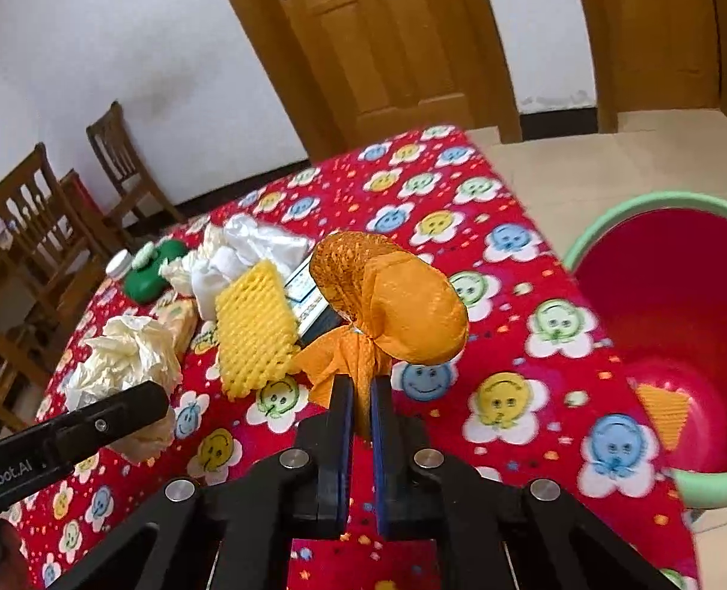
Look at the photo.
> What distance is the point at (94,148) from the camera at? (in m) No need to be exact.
1.72 metres.
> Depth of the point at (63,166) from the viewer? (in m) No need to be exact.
1.95 metres.
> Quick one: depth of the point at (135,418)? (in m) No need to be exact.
0.13 metres.
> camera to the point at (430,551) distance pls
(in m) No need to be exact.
0.12 metres.
